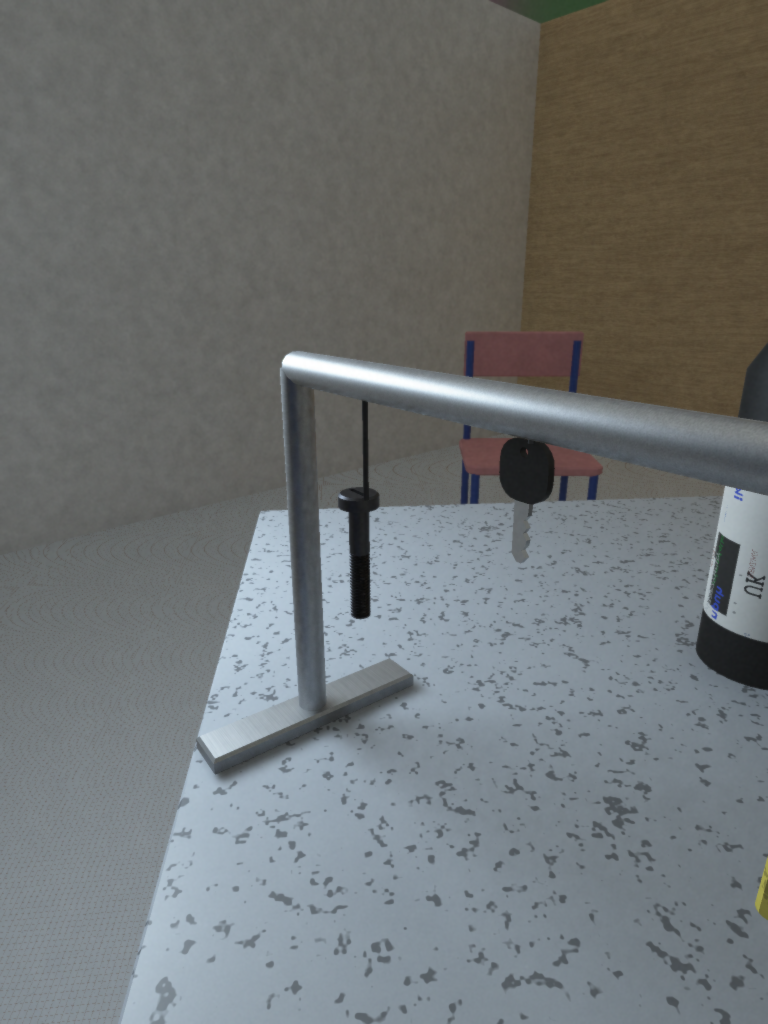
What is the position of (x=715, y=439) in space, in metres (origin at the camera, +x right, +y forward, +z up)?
(0.092, 0.176, 0.020)

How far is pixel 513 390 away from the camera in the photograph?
0.236m

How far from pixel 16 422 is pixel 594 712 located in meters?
2.594

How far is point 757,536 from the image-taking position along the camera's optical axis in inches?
18.02

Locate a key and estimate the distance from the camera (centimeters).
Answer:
(525, 485), 24.8 centimeters

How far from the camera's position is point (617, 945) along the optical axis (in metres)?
0.297

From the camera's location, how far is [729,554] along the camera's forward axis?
0.481m

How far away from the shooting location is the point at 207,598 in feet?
7.150

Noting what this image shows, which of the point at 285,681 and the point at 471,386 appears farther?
the point at 285,681

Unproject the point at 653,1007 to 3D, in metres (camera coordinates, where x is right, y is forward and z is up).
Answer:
(0.115, 0.271, -0.211)

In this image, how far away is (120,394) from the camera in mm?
2703

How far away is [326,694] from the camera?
18.12 inches

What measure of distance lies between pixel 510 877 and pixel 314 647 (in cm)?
17.8

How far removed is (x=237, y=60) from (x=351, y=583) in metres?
3.094

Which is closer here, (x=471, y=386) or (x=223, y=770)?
(x=471, y=386)

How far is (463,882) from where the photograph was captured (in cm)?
32.8

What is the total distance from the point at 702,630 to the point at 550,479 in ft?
1.189

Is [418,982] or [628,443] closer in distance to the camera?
[628,443]
